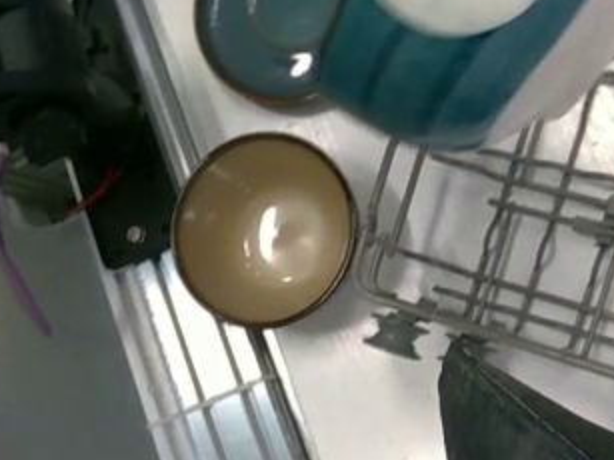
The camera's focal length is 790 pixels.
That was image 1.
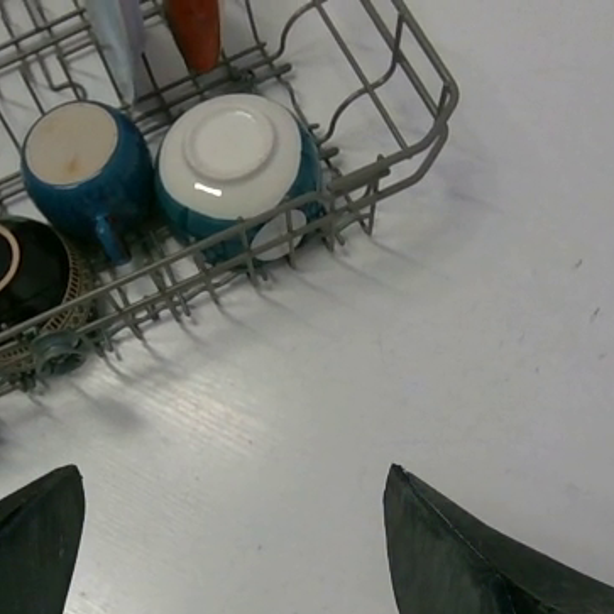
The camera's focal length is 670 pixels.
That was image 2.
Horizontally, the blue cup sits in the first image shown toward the right.
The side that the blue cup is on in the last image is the left.
